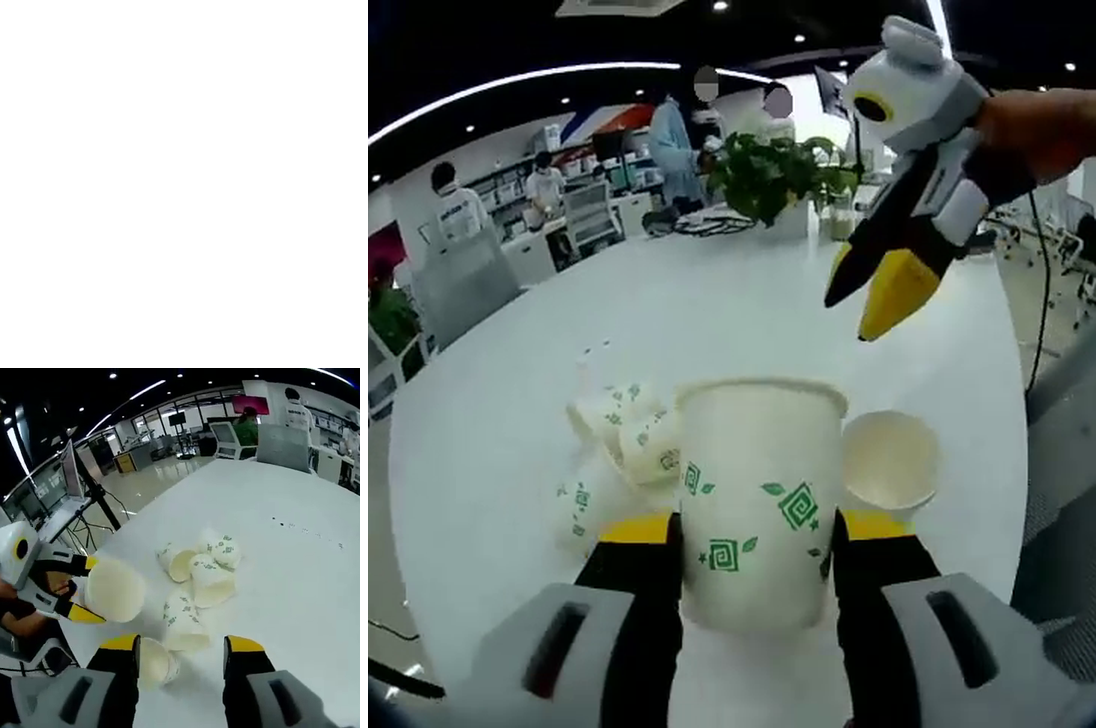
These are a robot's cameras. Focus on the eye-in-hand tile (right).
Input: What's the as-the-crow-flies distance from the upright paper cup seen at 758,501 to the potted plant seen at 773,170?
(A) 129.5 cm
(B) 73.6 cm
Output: B
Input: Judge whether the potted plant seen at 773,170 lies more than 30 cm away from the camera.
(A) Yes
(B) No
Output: A
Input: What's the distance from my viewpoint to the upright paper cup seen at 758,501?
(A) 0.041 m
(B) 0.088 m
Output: B
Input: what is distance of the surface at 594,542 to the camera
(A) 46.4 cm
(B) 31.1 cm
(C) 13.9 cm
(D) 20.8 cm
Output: D
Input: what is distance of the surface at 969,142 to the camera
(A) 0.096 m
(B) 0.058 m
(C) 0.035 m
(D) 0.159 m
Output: A
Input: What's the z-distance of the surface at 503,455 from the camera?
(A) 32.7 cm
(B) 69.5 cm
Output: A
